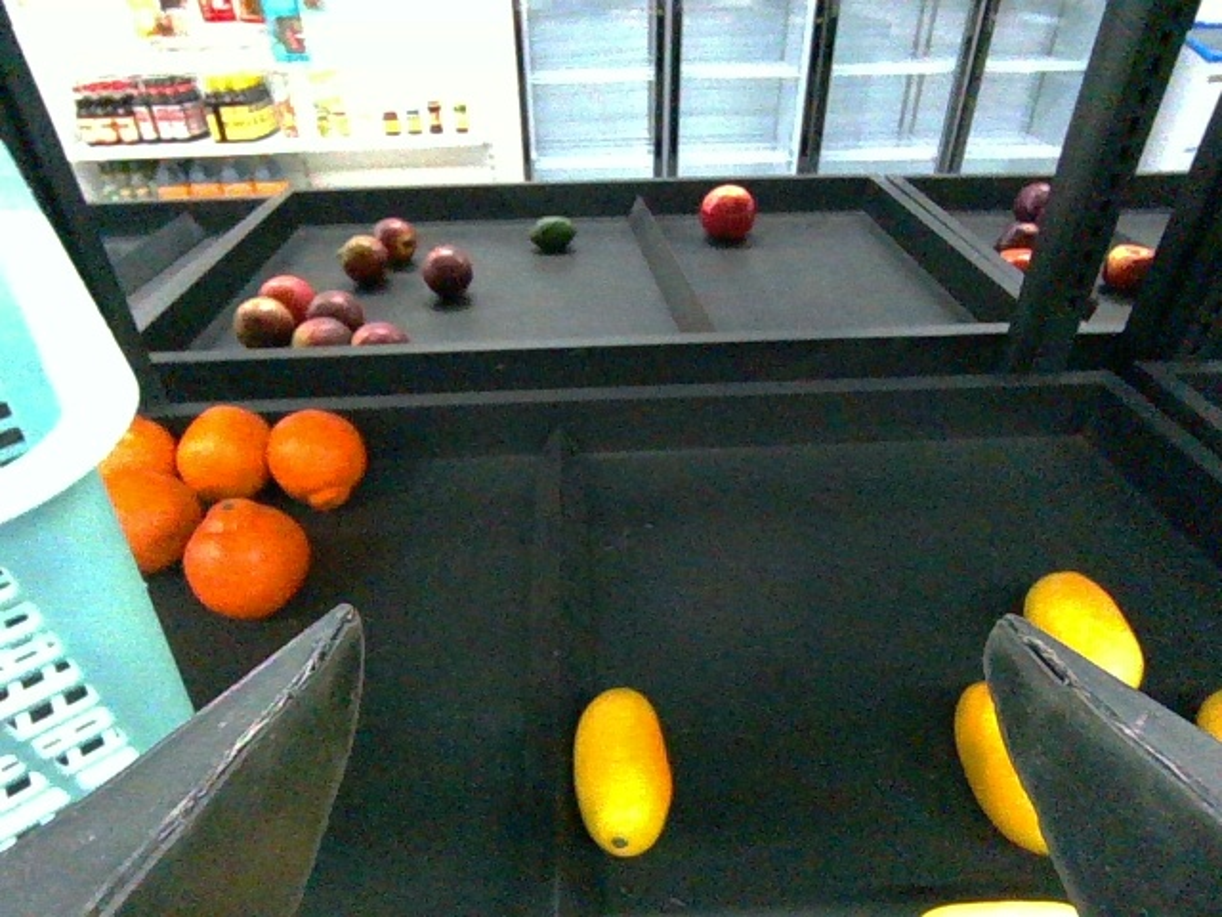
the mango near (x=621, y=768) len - 10.7 cm
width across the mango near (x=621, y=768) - 6.3 cm
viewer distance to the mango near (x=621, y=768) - 46.9 cm
